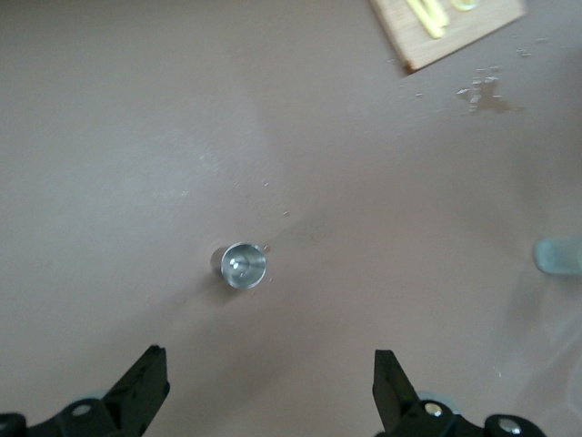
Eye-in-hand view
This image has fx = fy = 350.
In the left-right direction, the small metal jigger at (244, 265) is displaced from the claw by forty-three millimetres to the left.
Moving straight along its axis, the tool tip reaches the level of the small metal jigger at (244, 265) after two hundred twelve millimetres.
